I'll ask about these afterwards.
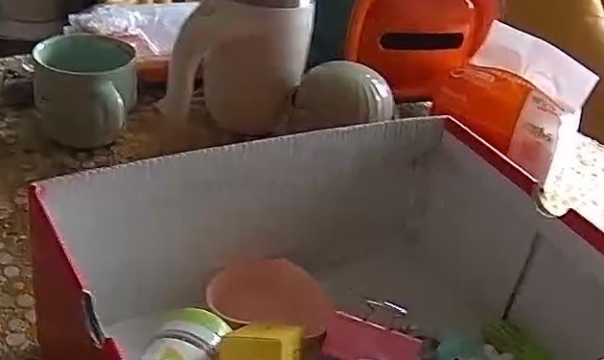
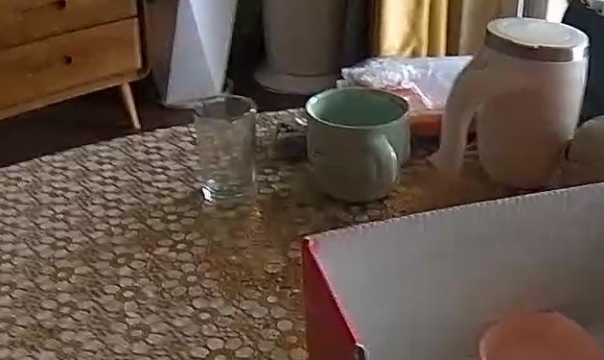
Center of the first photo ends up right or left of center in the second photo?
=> right
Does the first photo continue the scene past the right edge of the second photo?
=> yes
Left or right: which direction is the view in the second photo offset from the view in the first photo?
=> left
